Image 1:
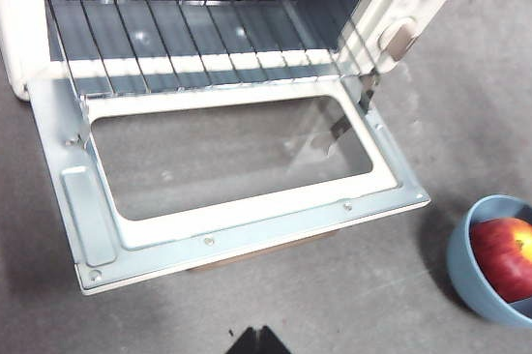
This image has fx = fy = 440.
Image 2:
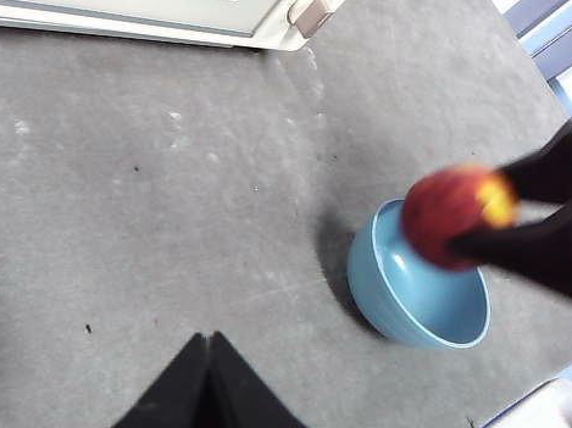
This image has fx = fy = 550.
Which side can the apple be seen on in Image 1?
Right.
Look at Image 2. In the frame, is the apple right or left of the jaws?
Right.
